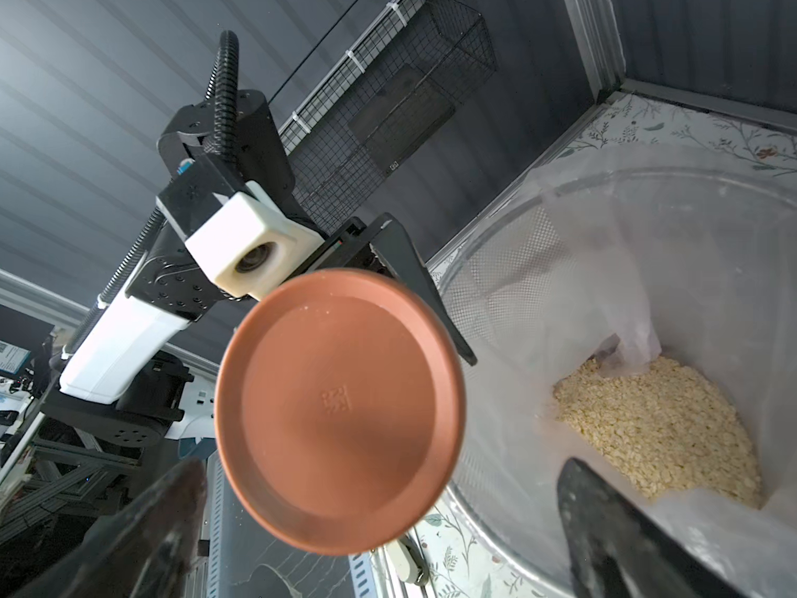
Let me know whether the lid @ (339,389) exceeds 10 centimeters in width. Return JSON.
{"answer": false}

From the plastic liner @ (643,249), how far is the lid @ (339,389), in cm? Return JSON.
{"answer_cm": 27.8}

